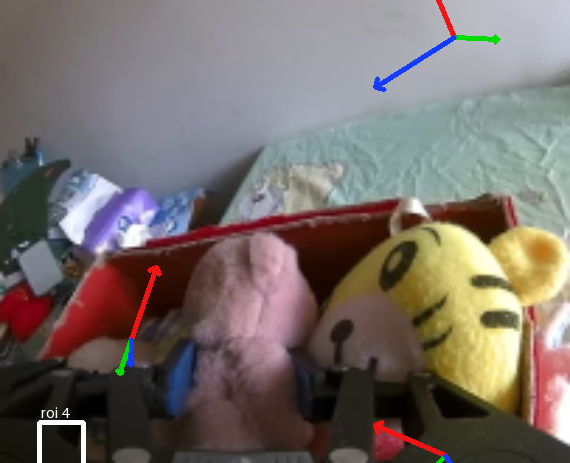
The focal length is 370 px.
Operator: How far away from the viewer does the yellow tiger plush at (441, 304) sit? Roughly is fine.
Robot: Roughly 4 inches.
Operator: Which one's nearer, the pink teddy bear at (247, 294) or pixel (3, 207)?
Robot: The pink teddy bear at (247, 294) is closer to the camera.
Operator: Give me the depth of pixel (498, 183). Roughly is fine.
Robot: I'd say 13 inches.
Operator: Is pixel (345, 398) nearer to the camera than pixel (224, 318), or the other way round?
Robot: I'd say pixel (345, 398).
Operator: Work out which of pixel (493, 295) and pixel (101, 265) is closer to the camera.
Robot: I'd say pixel (493, 295).
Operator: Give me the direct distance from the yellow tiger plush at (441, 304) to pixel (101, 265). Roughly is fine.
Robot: I get 10 inches.
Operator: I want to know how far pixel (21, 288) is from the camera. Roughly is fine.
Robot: I'd estimate 21 inches.
